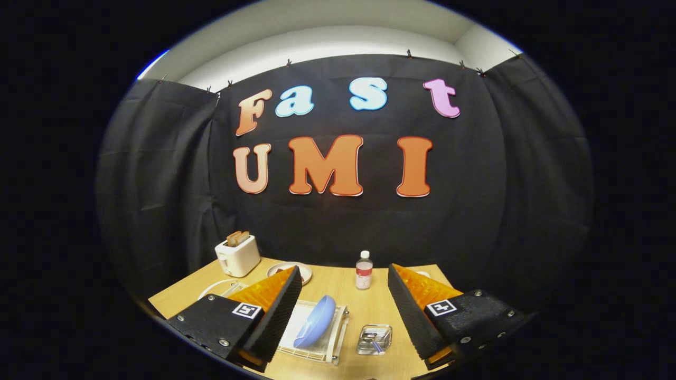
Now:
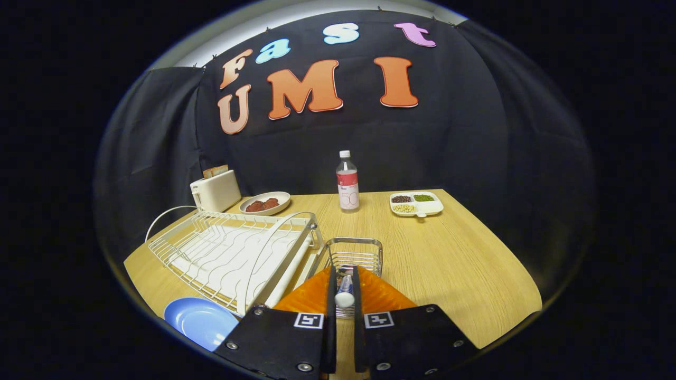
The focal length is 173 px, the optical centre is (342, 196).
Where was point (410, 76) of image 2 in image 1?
[428, 162]
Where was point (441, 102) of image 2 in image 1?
[450, 189]
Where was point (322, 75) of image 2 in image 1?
[346, 155]
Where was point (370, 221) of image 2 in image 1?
[379, 298]
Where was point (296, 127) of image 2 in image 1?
[315, 205]
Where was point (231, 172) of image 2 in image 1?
[253, 238]
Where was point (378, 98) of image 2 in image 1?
[395, 187]
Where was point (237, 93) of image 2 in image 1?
[256, 150]
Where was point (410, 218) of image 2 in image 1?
hidden
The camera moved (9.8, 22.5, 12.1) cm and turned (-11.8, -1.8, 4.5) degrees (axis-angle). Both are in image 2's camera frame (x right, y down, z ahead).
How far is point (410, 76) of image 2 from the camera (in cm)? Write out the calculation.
In image 1: (428, 162)
Lens distortion: too large to triangulate
Estimated depth: about 48.7 cm
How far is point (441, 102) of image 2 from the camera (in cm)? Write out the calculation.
In image 1: (450, 189)
Lens distortion: too large to triangulate
Estimated depth: about 50.8 cm
